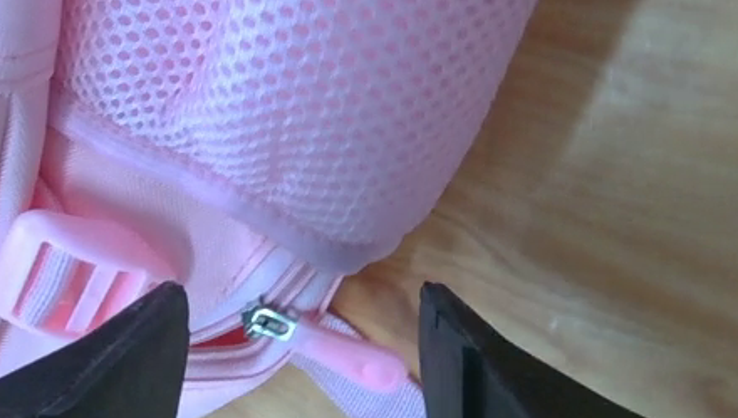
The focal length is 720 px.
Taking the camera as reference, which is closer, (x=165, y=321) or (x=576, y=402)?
(x=576, y=402)

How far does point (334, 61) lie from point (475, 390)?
0.058 meters

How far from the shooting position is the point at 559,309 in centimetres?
15.8

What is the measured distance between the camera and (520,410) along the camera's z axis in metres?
0.081

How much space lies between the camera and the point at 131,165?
5.97 inches

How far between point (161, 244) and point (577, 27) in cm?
10.0

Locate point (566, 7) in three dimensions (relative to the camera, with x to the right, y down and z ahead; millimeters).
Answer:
(38, -39, 140)

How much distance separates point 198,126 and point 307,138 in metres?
0.023

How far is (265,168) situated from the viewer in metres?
0.137

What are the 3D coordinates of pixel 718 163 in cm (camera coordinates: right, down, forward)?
(6.1, -0.8, 12.9)

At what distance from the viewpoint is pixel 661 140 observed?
135mm

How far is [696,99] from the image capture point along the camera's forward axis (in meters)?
0.129

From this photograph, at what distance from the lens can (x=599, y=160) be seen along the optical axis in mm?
143

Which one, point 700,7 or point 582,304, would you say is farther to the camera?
point 582,304

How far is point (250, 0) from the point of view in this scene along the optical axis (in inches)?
4.64

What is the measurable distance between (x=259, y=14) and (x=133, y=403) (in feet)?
0.212

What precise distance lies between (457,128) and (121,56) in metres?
0.067

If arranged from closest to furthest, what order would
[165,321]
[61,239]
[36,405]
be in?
[36,405], [165,321], [61,239]

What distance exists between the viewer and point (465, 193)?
166 millimetres

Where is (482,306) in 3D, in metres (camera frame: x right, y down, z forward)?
(0.026, 0.023, 0.172)

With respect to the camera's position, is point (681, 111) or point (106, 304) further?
point (106, 304)

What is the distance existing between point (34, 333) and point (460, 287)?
0.106 meters

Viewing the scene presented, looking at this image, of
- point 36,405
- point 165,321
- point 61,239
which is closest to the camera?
point 36,405
